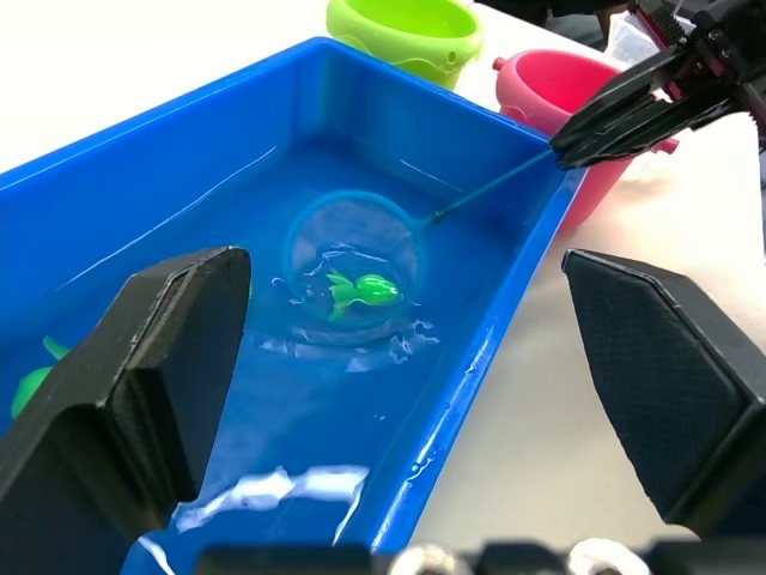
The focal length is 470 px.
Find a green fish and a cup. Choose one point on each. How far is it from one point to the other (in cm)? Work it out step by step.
Green fish: pixel (374, 290), depth ≈ 24.2 cm
Cup: pixel (541, 74), depth ≈ 34.2 cm
Difference across the image ≈ 19.7 cm
Depth difference = 34.2 - 24.2 = 10.0 cm
Total distance = sqrt(difference across the image^2 + depth difference^2) = sqrt(19.7^2 + 10.0^2) = 22.1 cm
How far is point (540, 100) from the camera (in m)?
0.292
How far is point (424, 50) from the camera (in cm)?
32.3
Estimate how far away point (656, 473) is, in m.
0.071
